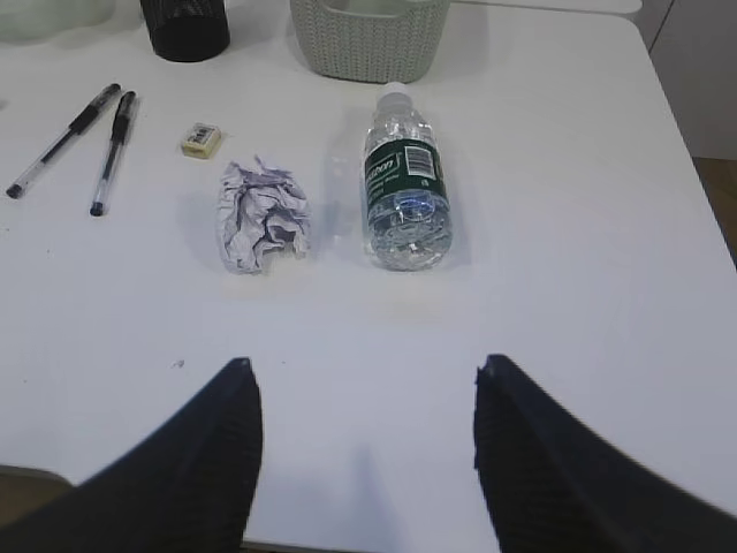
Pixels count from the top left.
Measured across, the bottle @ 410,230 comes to 5.6 centimeters.
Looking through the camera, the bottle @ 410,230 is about 38.2 centimeters away.
